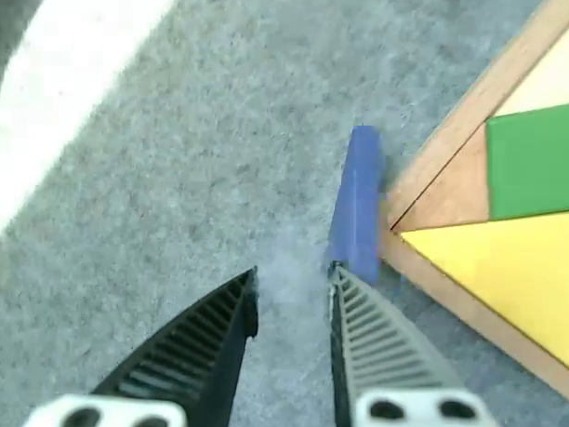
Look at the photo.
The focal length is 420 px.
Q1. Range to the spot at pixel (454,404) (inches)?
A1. around 2.9 in

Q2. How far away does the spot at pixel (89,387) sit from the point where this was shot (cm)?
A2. around 22.0 cm

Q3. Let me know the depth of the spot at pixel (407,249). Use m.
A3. around 0.160 m

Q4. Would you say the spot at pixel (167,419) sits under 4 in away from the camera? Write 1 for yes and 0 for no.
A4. 1

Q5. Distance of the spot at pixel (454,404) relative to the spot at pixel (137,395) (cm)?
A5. around 5.8 cm

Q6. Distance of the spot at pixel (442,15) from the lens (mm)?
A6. around 145 mm

